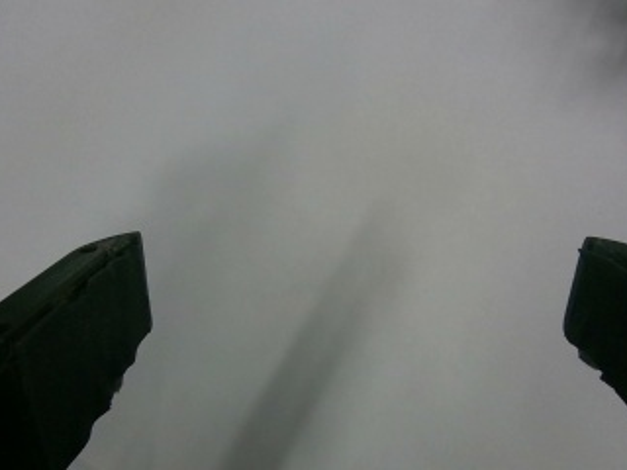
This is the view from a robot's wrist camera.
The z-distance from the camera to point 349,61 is 25.1 centimeters.
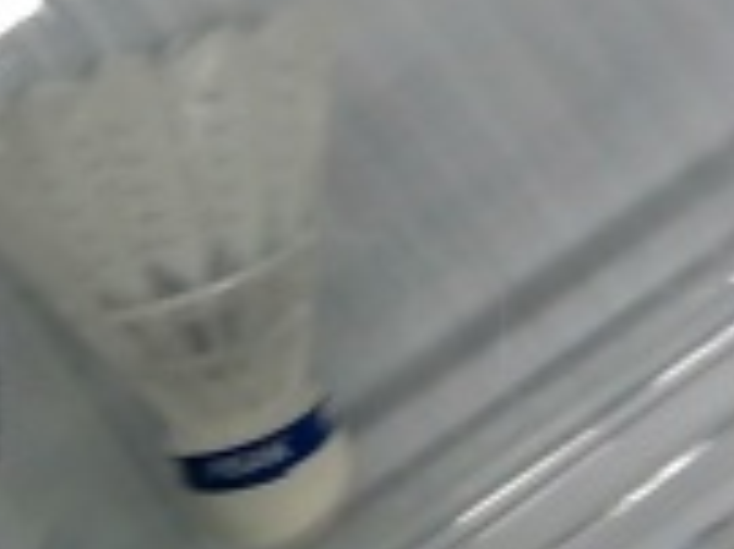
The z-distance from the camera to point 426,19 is 20.0 centimeters.
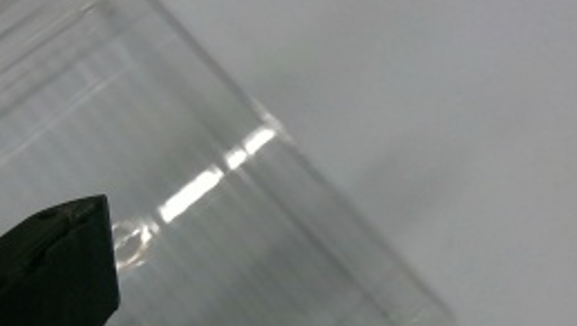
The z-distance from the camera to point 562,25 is 28.0 centimeters.
